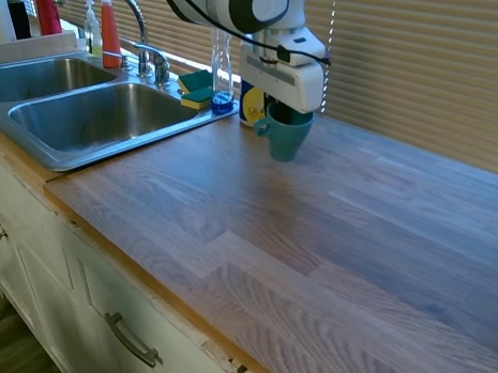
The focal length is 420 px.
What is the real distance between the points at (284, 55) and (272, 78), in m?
0.078
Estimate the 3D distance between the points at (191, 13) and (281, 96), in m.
0.200
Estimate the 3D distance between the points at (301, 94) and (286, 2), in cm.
14.0
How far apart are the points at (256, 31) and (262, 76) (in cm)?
16.3
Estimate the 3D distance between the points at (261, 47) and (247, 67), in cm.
10.8
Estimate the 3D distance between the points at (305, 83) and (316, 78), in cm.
2.1
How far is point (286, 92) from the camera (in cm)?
70.0
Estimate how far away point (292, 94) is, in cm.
68.7
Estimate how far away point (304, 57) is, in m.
0.629
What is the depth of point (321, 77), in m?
0.654
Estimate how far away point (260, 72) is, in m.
0.748
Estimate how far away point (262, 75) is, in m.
0.745
